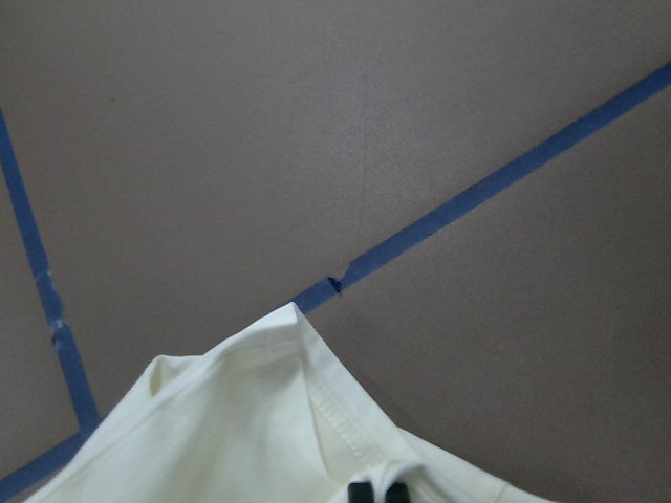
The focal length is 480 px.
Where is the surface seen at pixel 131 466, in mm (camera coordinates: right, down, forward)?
(-83, 88, 197)

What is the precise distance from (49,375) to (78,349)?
0.057 feet

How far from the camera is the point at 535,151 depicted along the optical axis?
0.760ft

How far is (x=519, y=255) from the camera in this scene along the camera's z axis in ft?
0.696

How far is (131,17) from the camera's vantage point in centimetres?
33.4

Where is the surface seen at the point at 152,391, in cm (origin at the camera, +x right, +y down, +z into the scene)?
(-8.0, 6.2, 21.1)

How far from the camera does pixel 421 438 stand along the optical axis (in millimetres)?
187

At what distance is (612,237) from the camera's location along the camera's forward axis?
0.681 ft

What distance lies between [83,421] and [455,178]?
206 millimetres

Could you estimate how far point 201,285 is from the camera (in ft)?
0.776

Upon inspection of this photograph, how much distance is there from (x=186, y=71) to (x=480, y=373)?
0.805ft

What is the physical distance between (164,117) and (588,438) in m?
0.269

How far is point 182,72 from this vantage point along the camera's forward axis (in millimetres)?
302

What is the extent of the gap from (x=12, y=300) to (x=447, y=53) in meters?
0.268

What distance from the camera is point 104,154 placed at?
0.937 feet

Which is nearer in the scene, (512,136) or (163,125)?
(512,136)

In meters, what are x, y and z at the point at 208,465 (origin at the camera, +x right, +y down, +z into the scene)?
(-0.051, 0.086, 0.193)

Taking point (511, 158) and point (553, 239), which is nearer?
point (553, 239)

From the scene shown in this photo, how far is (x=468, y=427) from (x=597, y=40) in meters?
0.207

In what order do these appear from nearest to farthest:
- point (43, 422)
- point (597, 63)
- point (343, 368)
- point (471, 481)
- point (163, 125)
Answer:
1. point (471, 481)
2. point (343, 368)
3. point (43, 422)
4. point (597, 63)
5. point (163, 125)

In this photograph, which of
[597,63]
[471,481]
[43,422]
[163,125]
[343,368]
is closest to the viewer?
[471,481]

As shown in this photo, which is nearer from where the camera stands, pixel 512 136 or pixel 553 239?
pixel 553 239

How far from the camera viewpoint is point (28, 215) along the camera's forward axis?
10.90 inches
